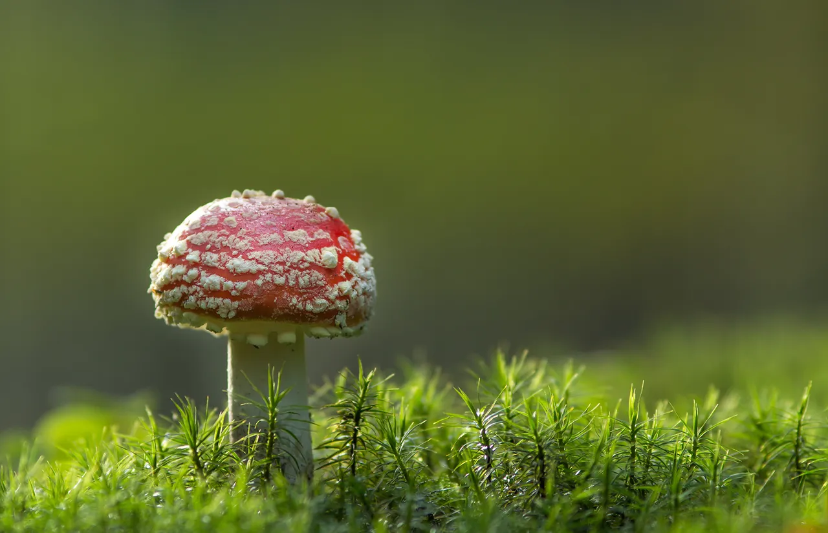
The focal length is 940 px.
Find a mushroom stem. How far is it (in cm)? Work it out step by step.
Position in the image: (290, 406)
Edge pixels: (243, 336), (306, 480)
Size in the image = √((306 - 243)² + (480 - 336)²) = 157 px
Real size ≈ 4.4 cm
Distance = focal length × real size / size in the image = 940 × 4.4 / 157 = 26.3 cm
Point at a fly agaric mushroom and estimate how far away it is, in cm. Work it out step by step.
Position in the image: (266, 296)
Edge pixels: (241, 192), (308, 477)
Size in the image = √((308 - 241)² + (477 - 192)²) = 293 px
Real size ≈ 7.8 cm
Distance = focal length × real size / size in the image = 940 × 7.8 / 293 = 25.0 cm
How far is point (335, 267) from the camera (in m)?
0.25
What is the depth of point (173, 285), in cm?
24.6
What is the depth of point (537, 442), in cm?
23.1
